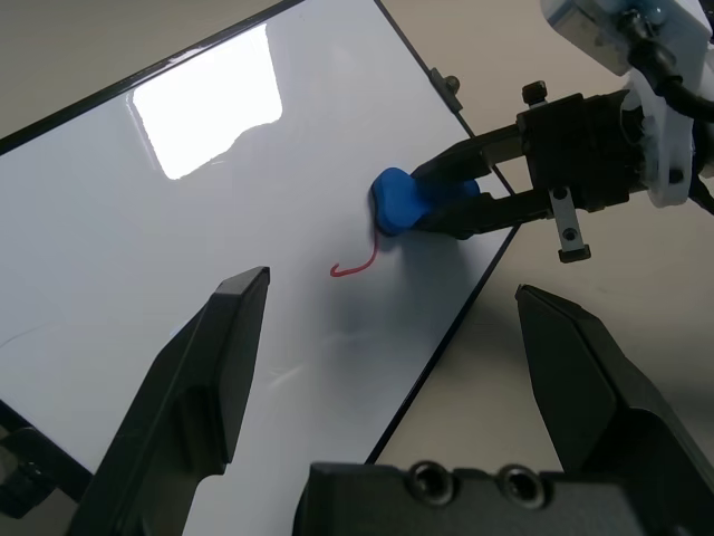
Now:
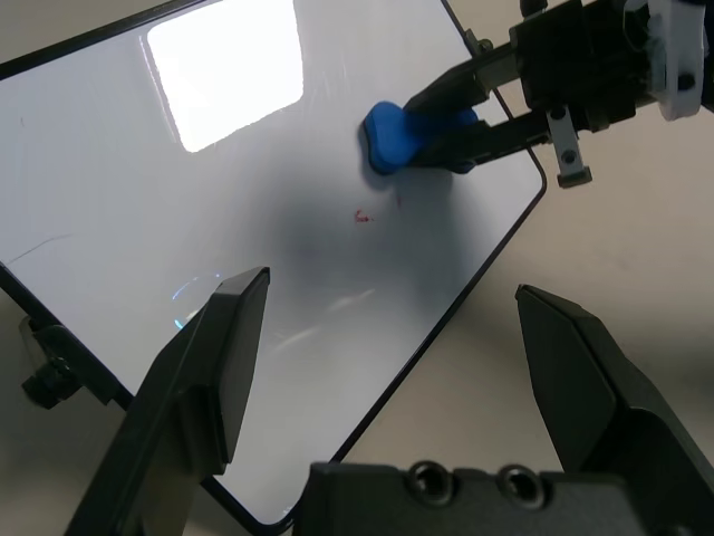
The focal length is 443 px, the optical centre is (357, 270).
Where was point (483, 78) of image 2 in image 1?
moved
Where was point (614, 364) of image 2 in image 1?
on the gripper
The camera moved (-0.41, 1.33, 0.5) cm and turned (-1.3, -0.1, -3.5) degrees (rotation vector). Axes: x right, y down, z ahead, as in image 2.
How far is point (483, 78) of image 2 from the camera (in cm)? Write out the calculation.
In image 1: it moved, so can't triangulate
Depth by eye ≈ 22.3 cm
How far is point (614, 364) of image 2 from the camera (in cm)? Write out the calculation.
In image 1: it moves with the camera, so can't triangulate
Depth by eye ≈ 8.4 cm
